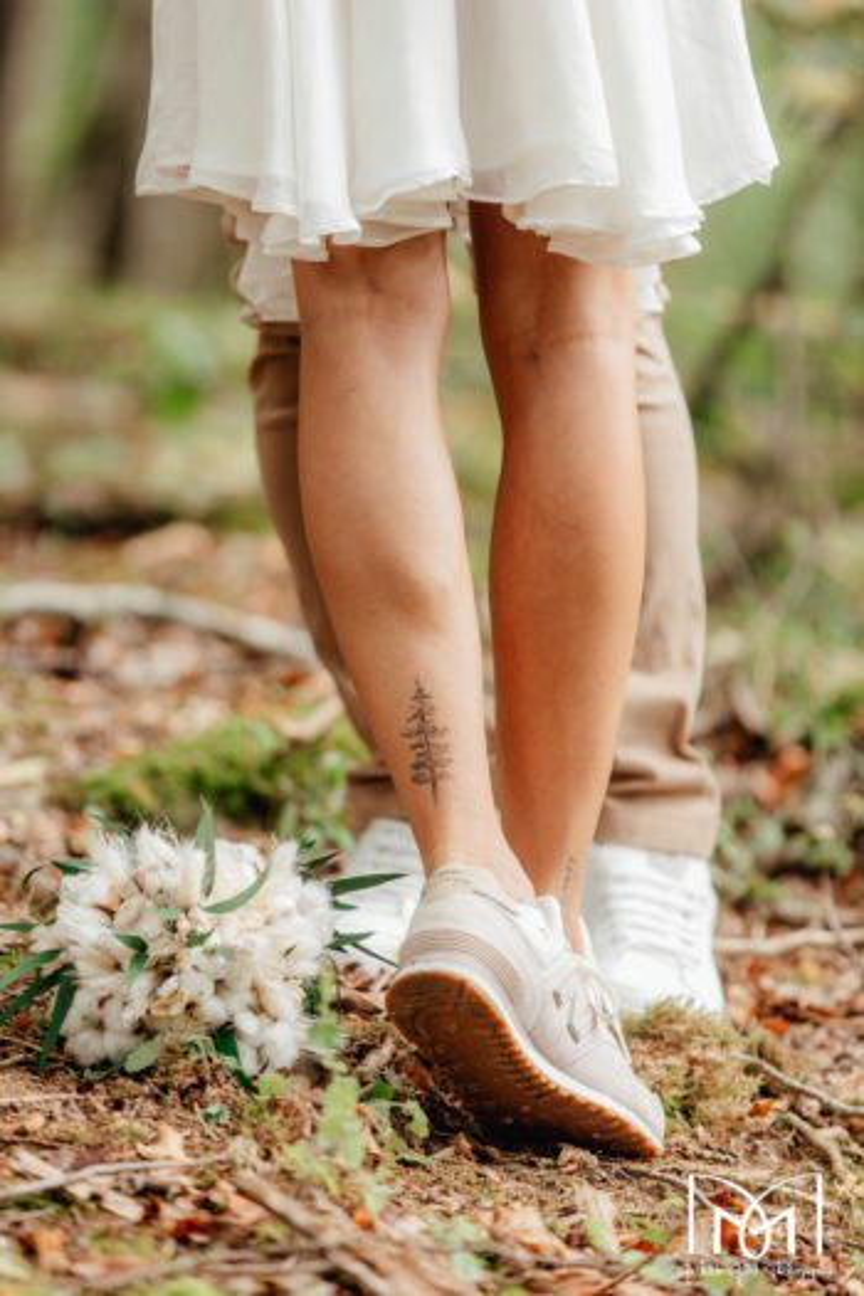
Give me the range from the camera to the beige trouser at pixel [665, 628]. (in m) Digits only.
1.556

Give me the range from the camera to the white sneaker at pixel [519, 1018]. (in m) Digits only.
1.187

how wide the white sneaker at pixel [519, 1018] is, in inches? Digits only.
4.1

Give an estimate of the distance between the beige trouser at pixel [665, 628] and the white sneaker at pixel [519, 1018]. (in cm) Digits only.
45.1

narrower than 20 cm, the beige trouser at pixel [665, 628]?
no

